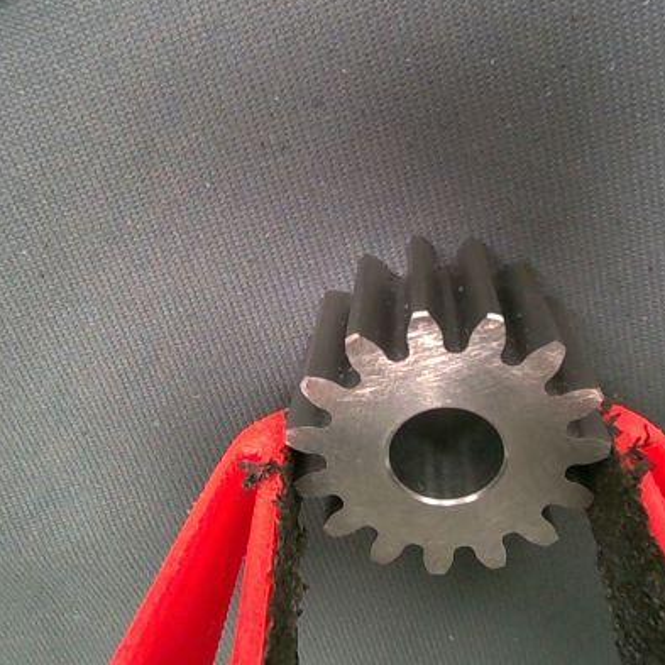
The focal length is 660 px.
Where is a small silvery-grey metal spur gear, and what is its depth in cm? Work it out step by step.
Position in the image: (447, 474)
Edge pixels: (359, 267), (505, 548)
Apparent span = √((505 − 359)² + (548 − 267)²) = 317 px
True span ≈ 4.3 cm
Depth = focal length × true span / apparent span = 660 × 4.3 / 317 = 9.0 cm
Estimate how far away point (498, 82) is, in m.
0.089
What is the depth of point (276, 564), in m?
0.069
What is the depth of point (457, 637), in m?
0.132
